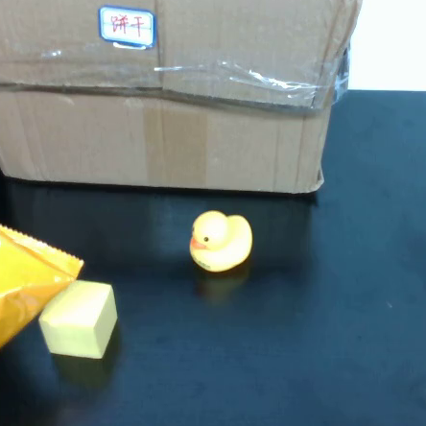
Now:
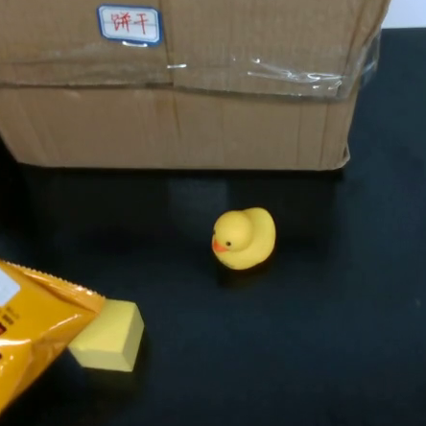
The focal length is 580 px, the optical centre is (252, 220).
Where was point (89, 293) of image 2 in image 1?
[67, 257]
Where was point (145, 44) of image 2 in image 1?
[139, 47]
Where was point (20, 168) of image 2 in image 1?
[6, 182]
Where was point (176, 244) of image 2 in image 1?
[154, 248]
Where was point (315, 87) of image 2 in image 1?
[292, 96]
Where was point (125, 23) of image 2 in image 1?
[122, 25]
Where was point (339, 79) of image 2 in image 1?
[314, 88]
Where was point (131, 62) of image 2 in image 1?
[125, 65]
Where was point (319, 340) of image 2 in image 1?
[293, 334]
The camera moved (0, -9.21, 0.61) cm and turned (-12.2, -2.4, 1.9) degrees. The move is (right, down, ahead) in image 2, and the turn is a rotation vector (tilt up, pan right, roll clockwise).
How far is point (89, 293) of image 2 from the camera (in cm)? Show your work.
Same point in image 1: (67, 257)
Lens distortion: small
With the camera's turn undone = (67, 257) rotated by (12.2, 2.4, -1.9) degrees = (91, 139)
Shift in y = 139 - 293 = -154 px
Pixels from centre = 139 - 220 = -81 px
Depth = (focal length * move down - pixels from centre * move ahead) / shift = (580 * (-9.21) - (-81) * 0.61) / (-154) = (-5341.8 - (-49.41)) / (-154) = -5292.39 / (-154) = 34.4 cm
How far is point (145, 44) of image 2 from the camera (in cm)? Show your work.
Same point in image 1: (139, 47)
Lens distortion: small
With the camera's turn undone = (139, 47) rotated by (12.2, 2.4, -1.9) degrees = (147, -93)
Shift in y = -93 - 44 = -137 px
Pixels from centre = -93 - 220 = -313 px
Depth = (focal length * move down - pixels from centre * move ahead) / shift = (580 * (-9.21) - (-313) * 0.61) / (-137) = (-5341.8 - (-190.93)) / (-137) = -5150.87 / (-137) = 37.6 cm
